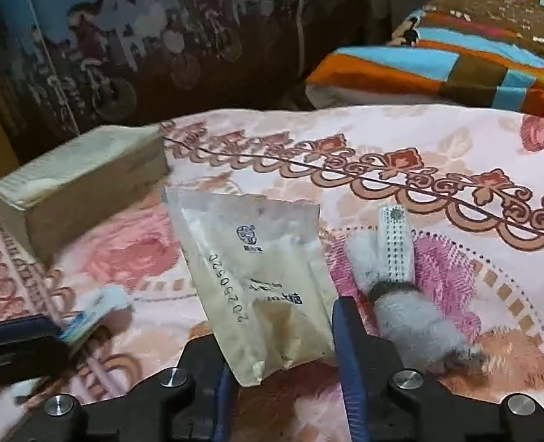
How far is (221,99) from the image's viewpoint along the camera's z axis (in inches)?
36.72

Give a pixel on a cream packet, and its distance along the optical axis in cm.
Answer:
(257,265), 10.7 cm

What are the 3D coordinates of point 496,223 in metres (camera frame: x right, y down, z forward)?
(0.094, 0.001, 0.140)

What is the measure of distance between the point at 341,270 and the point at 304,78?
117.4cm

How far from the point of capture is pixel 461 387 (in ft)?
0.336

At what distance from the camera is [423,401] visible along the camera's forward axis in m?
0.069

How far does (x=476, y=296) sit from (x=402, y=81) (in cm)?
40.8

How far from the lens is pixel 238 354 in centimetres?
9.0

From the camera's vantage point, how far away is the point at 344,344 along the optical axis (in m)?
0.096

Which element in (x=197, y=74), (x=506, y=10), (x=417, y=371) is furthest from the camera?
(x=506, y=10)

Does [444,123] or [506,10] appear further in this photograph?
[506,10]

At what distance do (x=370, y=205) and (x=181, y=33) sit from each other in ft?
2.525

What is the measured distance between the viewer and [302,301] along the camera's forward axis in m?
0.108

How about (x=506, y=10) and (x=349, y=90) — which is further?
(x=506, y=10)

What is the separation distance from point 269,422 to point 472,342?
7.4 centimetres

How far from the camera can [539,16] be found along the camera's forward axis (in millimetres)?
890

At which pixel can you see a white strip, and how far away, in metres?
(395,247), 0.127 metres

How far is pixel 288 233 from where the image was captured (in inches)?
4.58

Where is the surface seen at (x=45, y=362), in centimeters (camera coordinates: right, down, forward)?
(-9.1, 5.7, 12.6)

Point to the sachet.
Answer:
[97, 309]
